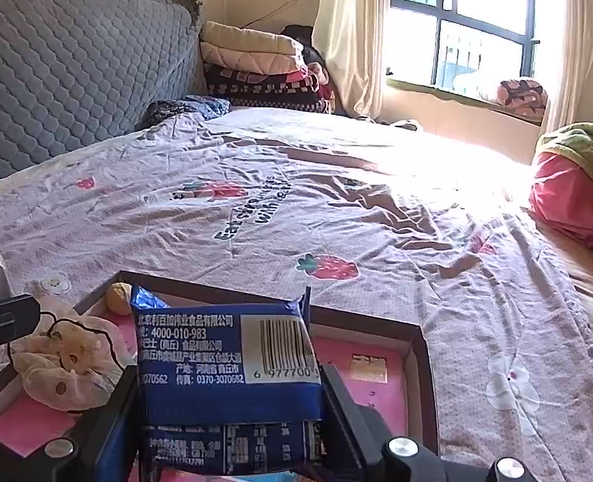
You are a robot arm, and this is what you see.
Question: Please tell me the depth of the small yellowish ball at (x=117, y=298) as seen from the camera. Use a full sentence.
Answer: The camera sees the small yellowish ball at (x=117, y=298) at a depth of 328 mm.

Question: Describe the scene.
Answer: A gripper holds a blue printed packet over a shallow box with a pink bottom, which sits on a bed with a strawberry-patterned sheet. A pale mesh pouch and a small round yellowish item are on the left side of the box. Behind, there is a padded grey headboard, folded bedding and a bright window with curtains.

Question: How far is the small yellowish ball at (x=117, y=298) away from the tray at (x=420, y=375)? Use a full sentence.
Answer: The real-world distance between the small yellowish ball at (x=117, y=298) and the tray at (x=420, y=375) is approximately 280 mm.

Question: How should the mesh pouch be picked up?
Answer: Pinch a gathered fold of the soft mesh gently, taking care not to snag its dark drawstring.

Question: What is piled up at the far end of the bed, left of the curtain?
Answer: It is a stack of folded blankets or quilts.

